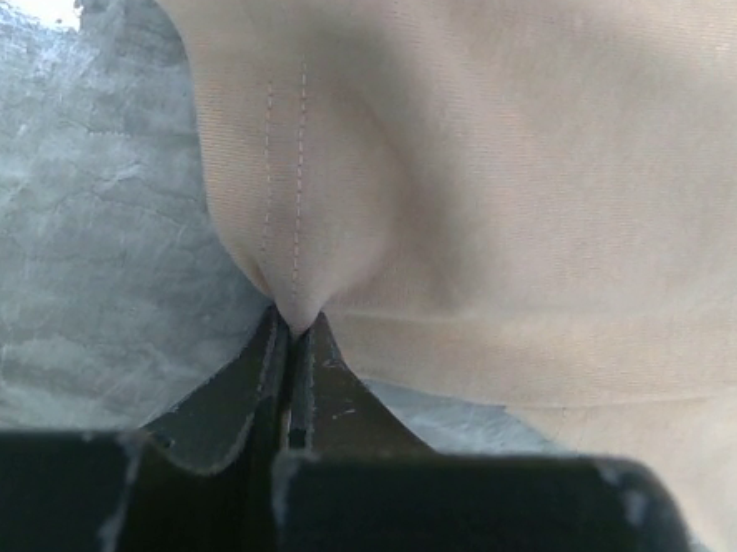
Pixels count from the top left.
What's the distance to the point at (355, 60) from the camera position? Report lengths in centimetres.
About 12.2 centimetres

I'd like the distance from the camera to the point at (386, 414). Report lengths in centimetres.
About 8.9 centimetres

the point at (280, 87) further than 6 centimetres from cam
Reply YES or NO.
YES

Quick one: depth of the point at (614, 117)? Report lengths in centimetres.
About 14.3 centimetres

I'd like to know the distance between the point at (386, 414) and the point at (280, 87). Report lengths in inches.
About 2.7 inches

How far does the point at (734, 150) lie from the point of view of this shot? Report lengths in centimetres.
About 15.4 centimetres

